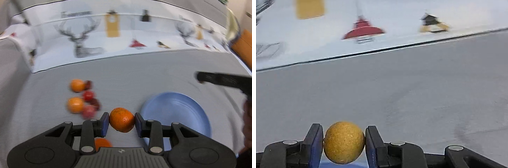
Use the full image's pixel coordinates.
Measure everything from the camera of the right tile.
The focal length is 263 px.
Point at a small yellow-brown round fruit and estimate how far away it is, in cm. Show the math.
Position in the image: (344, 142)
Edge pixels: (344, 121), (344, 164)
Apparent size = 164 - 121 = 43 px
True size ≈ 2.3 cm
Depth = focal length * true size / apparent size = 263 * 2.3 / 43 = 14.1 cm
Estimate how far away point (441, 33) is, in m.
0.454
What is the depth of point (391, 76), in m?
0.391
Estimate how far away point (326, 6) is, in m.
0.524
